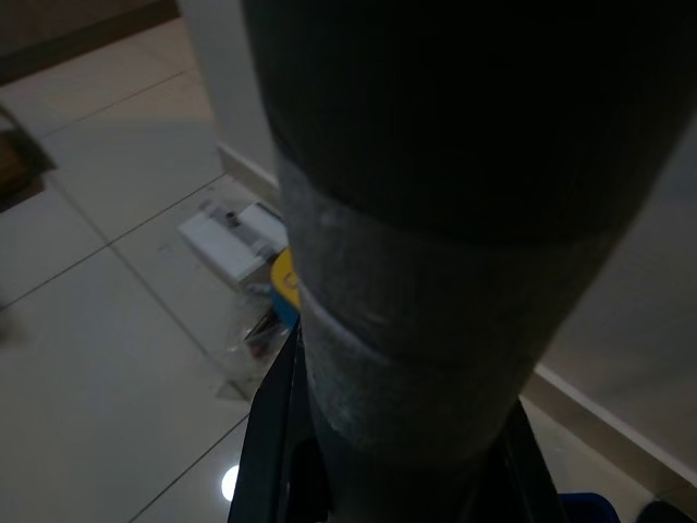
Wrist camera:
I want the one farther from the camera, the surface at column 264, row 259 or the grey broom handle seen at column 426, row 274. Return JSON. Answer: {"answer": "surface at column 264, row 259"}
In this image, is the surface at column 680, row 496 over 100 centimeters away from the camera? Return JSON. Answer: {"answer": false}
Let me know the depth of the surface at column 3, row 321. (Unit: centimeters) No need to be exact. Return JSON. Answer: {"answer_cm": 88}
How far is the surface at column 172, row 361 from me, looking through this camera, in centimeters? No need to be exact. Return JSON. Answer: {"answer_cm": 83}
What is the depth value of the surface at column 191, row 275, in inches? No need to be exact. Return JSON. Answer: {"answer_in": 37}
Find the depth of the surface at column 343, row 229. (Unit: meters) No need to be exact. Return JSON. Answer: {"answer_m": 0.05}
